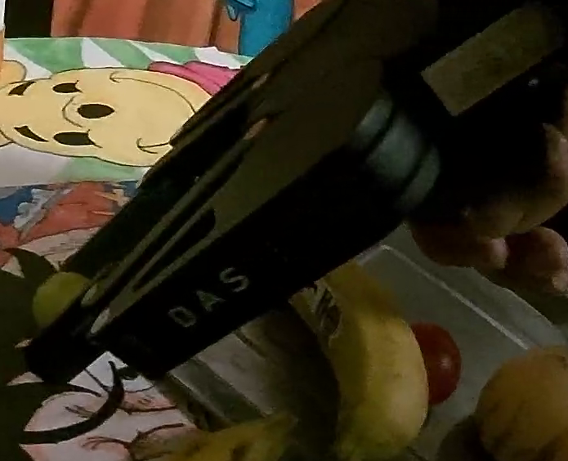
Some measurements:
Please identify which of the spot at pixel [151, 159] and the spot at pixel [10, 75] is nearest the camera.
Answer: The spot at pixel [151, 159], I think.
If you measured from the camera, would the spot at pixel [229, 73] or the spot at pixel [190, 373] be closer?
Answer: Should be the spot at pixel [190, 373].
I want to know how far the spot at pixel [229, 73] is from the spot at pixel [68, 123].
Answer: Best guess: 0.168 m.
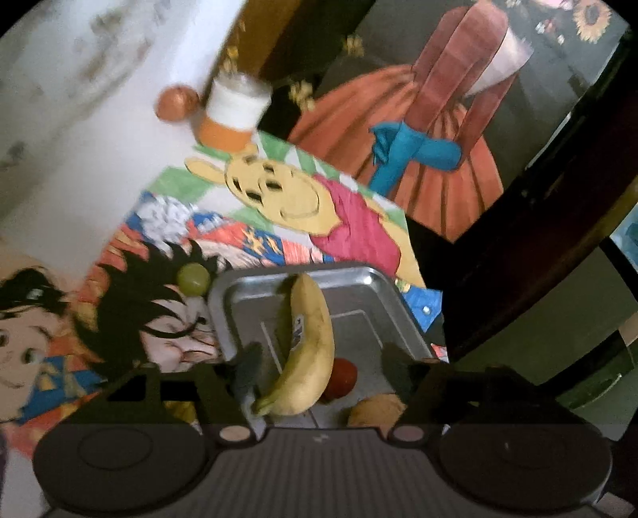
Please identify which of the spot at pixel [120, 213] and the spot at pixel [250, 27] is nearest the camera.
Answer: The spot at pixel [120, 213], I think.
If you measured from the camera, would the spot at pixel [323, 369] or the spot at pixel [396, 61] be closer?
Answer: Should be the spot at pixel [323, 369].
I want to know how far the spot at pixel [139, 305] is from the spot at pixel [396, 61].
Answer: Best guess: 0.675 m.
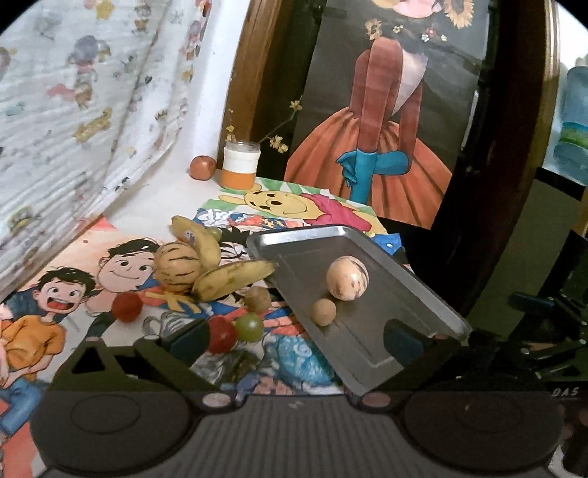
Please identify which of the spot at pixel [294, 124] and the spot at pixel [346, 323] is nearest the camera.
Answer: The spot at pixel [346, 323], I think.
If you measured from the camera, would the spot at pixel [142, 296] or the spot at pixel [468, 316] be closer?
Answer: Should be the spot at pixel [142, 296].
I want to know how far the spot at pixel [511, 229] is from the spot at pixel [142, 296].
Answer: Best guess: 0.956 m.
